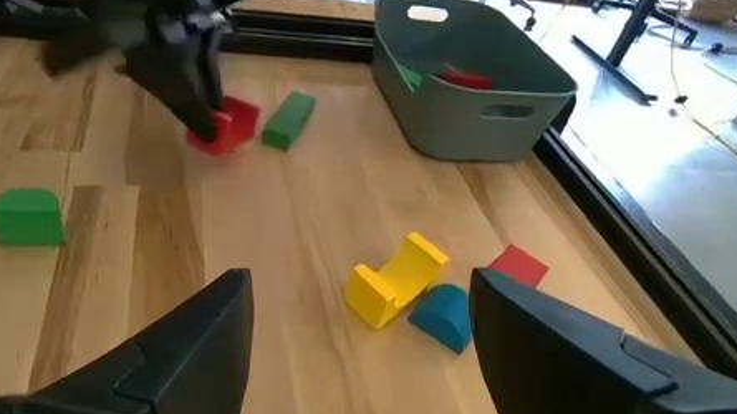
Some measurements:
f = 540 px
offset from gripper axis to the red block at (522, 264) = right by 13 cm, down by 11 cm
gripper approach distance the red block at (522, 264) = 23 cm
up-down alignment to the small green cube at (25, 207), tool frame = down by 6 cm
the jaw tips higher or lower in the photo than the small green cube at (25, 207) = lower
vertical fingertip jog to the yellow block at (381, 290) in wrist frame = down by 10 cm
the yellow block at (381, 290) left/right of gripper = right
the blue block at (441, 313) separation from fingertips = 23 cm
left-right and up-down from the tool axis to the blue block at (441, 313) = right by 6 cm, down by 12 cm
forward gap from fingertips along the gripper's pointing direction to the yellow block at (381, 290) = 18 cm
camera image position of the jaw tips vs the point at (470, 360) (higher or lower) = higher
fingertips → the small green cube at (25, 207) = 27 cm
